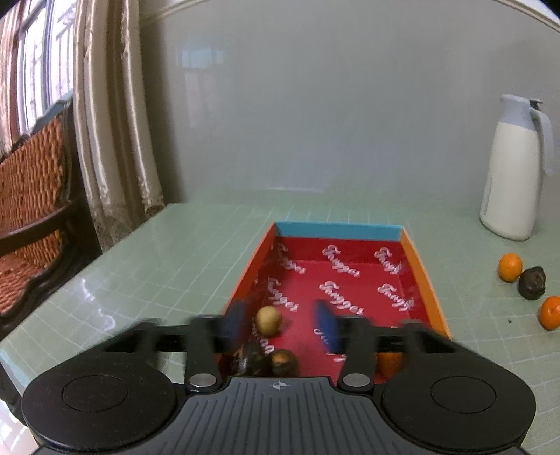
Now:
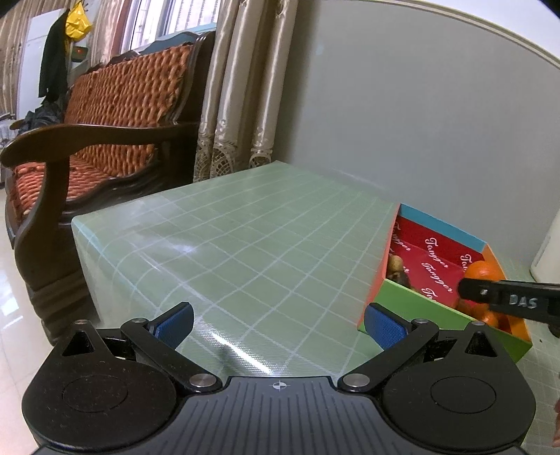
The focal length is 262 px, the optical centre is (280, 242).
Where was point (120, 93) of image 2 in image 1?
[24, 182]
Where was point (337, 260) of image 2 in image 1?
hidden
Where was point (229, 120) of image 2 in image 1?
[108, 181]
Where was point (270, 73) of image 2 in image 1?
[132, 117]
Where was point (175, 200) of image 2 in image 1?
[61, 302]
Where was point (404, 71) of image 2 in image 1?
[263, 58]
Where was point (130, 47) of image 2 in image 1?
[27, 127]
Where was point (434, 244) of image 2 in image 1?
[335, 252]
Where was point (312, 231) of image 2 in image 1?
[182, 294]
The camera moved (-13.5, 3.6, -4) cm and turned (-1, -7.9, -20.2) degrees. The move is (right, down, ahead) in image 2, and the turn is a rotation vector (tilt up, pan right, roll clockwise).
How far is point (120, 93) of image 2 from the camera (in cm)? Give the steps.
Match in image 1: (24, 182)
Lens distortion: too large to triangulate
Depth ≈ 83.2 cm
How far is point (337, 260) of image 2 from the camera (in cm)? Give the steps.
Match in image 1: hidden, so can't triangulate
Depth ≈ 30.3 cm
